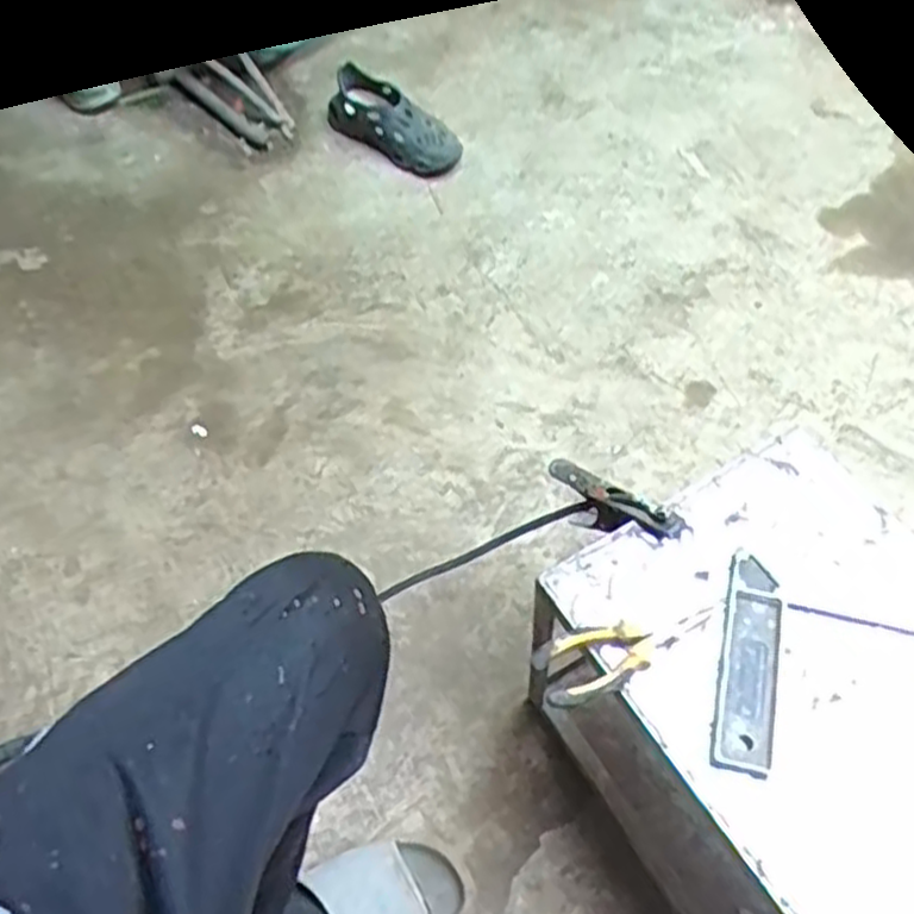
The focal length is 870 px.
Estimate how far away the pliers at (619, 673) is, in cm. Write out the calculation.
Opposite edges: (547, 701), (713, 606)
True size parallel to the image plane ≈ 15.3 cm
Size in pixels = √((713 − 547)² + (701 − 606)²) = 191 px
Distance = focal length × true size / size in pixels = 870 × 15.3 / 191 = 69.7 cm
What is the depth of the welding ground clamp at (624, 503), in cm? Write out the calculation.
Opposite edges: (548, 469), (679, 534)
True size parallel to the image plane ≈ 13.6 cm
Size in pixels = √((679 − 548)² + (534 − 469)²) = 146 px
Distance = focal length × true size / size in pixels = 870 × 13.6 / 146 = 81.0 cm
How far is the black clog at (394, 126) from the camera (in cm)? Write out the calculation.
Opposite edges: (337, 83), (461, 156)
True size parallel to the image plane ≈ 26.8 cm
Size in pixels = √((461 − 337)² + (156 − 83)²) = 144 px
Distance = focal length × true size / size in pixels = 870 × 26.8 / 144 = 161.9 cm
